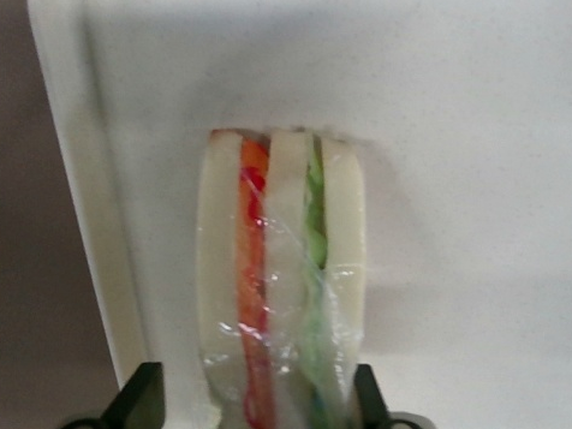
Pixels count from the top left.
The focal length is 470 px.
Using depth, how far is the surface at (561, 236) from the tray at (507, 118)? About 4.9 cm
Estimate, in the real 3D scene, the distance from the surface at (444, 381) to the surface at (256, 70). About 14.8 cm
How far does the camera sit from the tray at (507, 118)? About 14.6 cm
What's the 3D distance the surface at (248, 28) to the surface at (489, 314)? About 13.6 cm
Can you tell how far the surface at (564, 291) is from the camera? About 17.1 cm
